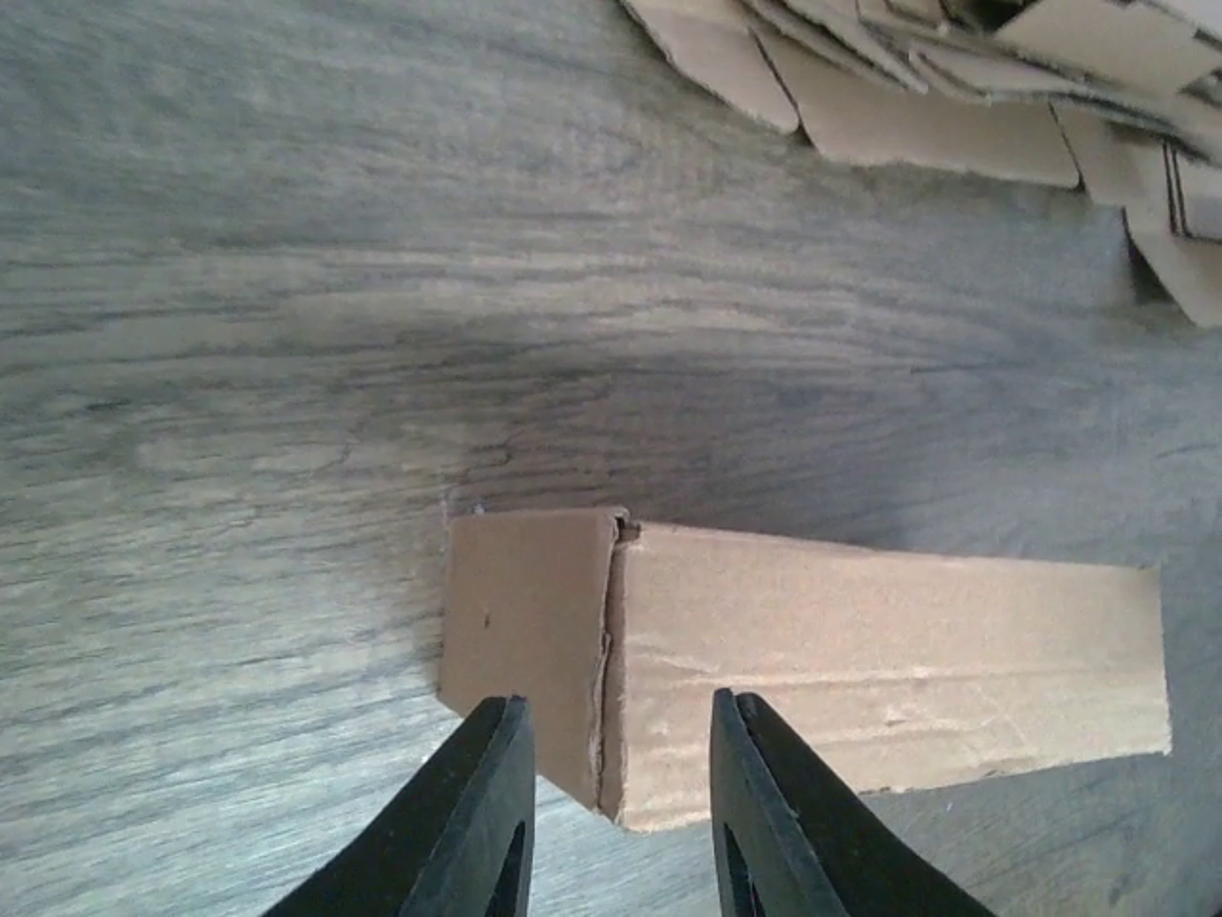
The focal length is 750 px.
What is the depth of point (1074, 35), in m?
0.291
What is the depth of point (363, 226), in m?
0.200
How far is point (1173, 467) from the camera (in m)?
0.402
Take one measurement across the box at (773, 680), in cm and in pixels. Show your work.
Actual size: about 20.1 cm
Endpoints: (443, 654), (1166, 712)
Size in pixels = sqrt((1166 - 443)^2 + (712 - 654)^2) = 725 px
